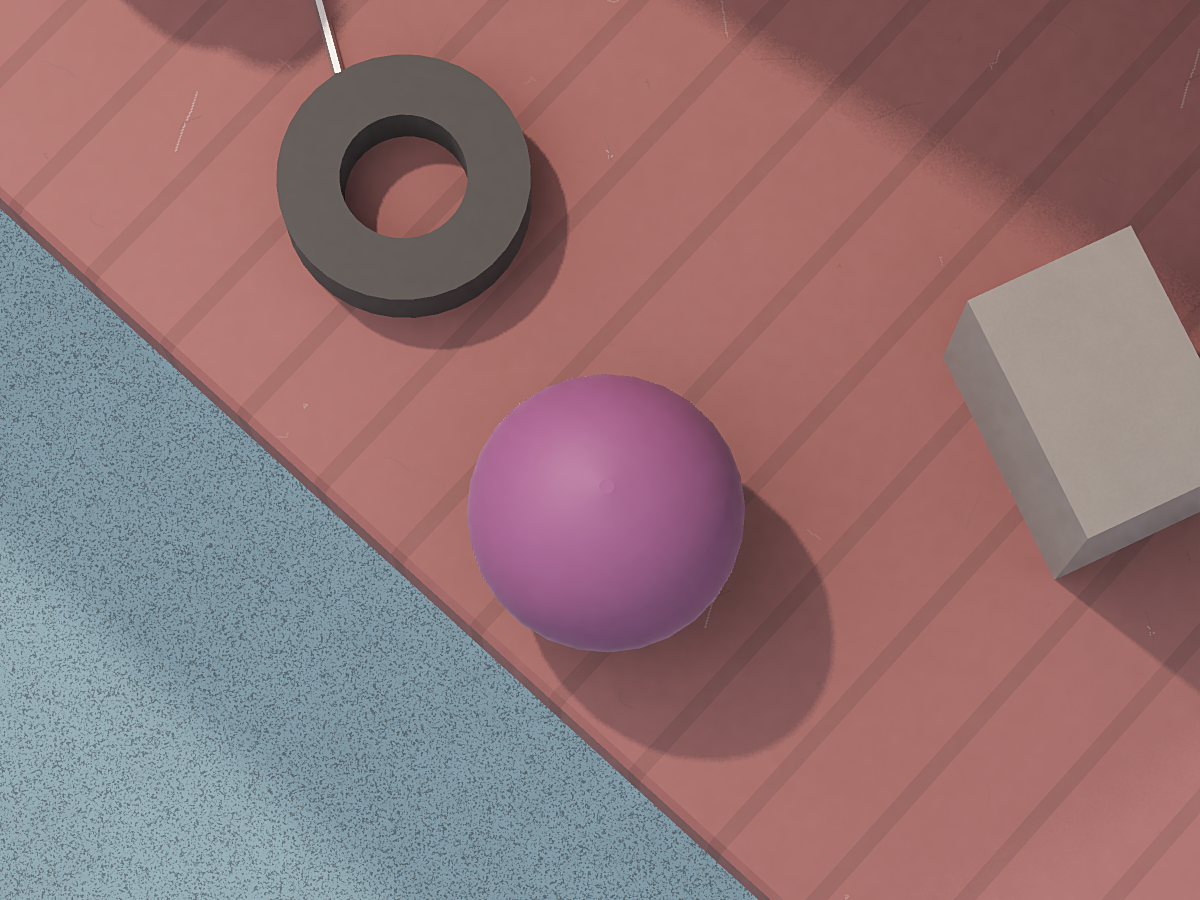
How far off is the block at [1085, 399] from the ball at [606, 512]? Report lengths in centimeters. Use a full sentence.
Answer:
Going straight from the ball at [606, 512] to the block at [1085, 399] covers 11.6 cm.
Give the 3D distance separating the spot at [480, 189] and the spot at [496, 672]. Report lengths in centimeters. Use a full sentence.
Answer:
Between the spot at [480, 189] and the spot at [496, 672], the distance is 89.0 cm.
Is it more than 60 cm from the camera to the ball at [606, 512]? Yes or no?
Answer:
yes
